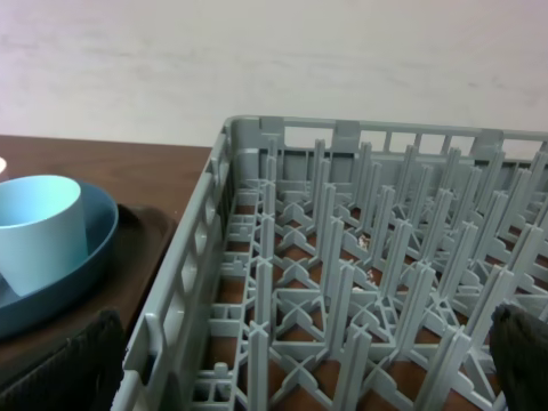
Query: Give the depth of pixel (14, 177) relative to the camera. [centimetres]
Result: About 51.2cm.
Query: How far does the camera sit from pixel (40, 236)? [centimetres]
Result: About 28.0cm.
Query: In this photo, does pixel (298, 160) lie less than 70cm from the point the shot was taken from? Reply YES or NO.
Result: YES.
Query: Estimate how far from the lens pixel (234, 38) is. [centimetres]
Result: About 53.3cm.
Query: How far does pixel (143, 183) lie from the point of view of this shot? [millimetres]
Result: About 510mm.
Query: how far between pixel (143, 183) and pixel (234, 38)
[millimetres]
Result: About 242mm.
